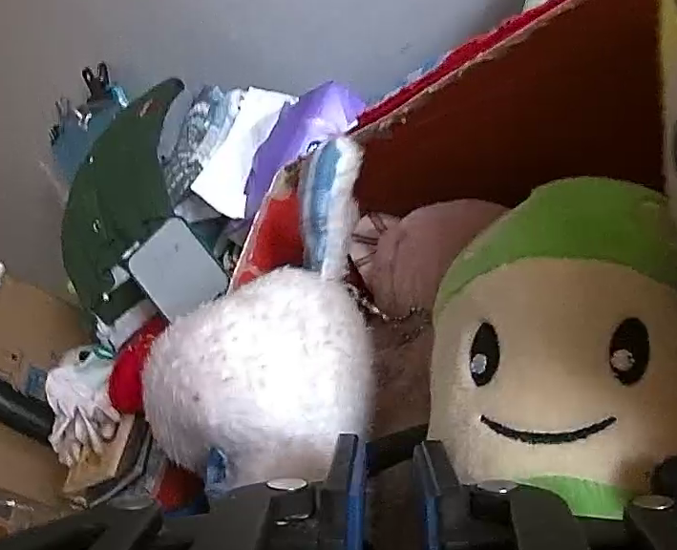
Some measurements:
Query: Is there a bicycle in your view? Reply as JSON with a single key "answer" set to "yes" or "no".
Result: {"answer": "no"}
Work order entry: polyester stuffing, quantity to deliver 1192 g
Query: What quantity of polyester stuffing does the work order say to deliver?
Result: The work order says to deliver 1192 g of polyester stuffing.
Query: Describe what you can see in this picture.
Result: A smiling beige and green plush toy sits beside a fluffy white item, with a jumble of papers, boxes and other objects piled behind them and dark gripper fingers along the bottom edge.
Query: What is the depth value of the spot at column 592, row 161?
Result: The depth is 231 mm.
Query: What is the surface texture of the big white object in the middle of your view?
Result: Fluffy and fur-like
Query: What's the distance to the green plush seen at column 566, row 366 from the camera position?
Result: 143 mm, roughly.
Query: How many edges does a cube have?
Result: A cube has 12 edges.
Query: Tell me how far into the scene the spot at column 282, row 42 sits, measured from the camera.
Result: Depth: 793 mm.
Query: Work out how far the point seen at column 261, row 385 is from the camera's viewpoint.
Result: Estimated at 194 mm.
